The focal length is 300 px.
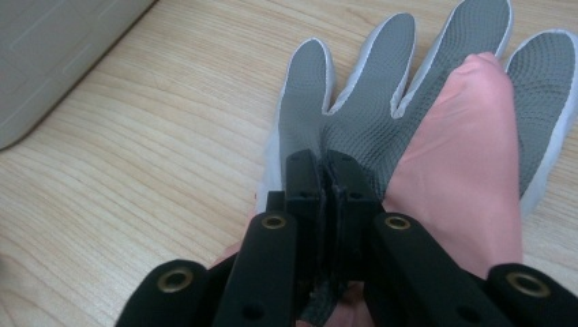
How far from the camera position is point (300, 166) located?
94mm

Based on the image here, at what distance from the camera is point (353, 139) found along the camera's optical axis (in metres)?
0.122

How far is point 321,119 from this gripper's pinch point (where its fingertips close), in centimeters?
3.1

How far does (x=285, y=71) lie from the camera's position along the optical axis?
0.169 meters

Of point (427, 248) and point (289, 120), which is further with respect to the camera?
point (289, 120)

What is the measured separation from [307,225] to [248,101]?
10.2 cm

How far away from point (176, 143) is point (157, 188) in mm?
26

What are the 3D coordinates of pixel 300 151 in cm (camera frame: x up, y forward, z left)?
(0.4, 10.3, -0.4)

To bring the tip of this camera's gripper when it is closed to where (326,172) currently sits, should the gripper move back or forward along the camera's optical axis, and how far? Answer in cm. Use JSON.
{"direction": "back", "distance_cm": 1.8}

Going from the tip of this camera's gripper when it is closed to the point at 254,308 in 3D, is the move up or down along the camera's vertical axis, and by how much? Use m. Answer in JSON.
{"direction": "down", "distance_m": 0.016}

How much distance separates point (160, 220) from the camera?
140mm

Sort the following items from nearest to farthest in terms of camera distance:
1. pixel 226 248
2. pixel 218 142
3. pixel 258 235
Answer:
pixel 258 235
pixel 226 248
pixel 218 142

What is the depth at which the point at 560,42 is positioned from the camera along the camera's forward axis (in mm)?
93

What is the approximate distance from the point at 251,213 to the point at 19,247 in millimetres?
116

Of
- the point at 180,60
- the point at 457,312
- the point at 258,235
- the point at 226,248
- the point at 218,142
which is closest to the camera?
the point at 457,312

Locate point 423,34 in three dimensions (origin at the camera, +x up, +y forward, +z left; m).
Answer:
(0.074, 0.167, -0.077)

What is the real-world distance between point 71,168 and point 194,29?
113mm

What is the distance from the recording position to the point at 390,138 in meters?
0.117

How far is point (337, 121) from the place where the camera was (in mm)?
127

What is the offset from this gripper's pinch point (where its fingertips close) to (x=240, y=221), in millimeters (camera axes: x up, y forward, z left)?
(-18, 22, 30)

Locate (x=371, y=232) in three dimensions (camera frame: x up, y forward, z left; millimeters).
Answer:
(-16, 71, -20)

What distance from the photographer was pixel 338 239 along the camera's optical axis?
0.079m

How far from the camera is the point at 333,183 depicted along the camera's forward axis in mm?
86

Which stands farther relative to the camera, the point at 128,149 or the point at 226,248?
the point at 128,149

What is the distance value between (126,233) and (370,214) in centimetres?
11.7

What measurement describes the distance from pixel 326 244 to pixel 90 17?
194mm

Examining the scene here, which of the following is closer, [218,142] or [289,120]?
[289,120]
